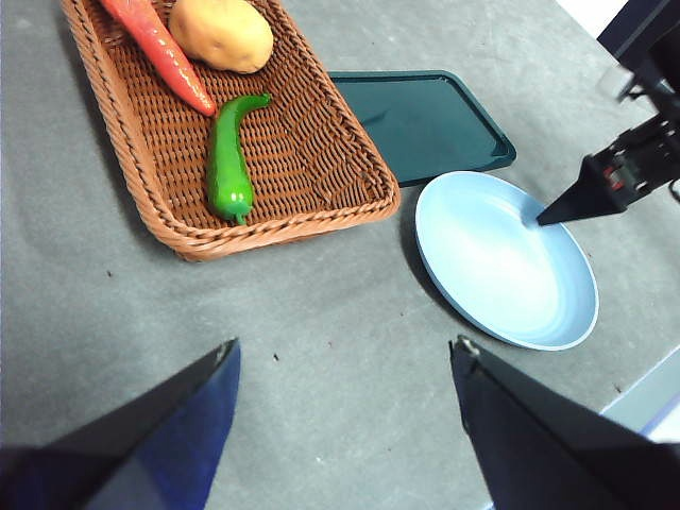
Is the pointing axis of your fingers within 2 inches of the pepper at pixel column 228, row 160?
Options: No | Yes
No
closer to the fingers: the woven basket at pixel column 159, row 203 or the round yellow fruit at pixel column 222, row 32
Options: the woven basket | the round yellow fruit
the woven basket
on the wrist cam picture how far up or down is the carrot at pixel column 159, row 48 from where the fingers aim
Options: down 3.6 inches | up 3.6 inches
up 3.6 inches
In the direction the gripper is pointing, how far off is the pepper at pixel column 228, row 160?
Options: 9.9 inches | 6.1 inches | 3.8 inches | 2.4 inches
9.9 inches
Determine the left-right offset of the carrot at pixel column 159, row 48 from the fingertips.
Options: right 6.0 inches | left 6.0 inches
left 6.0 inches
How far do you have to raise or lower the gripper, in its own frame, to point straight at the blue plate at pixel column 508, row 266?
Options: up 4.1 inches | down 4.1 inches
down 4.1 inches
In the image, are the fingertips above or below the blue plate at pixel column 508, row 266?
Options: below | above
below
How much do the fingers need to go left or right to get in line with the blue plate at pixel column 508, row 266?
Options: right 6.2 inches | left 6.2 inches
right 6.2 inches
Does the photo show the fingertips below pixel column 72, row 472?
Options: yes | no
no
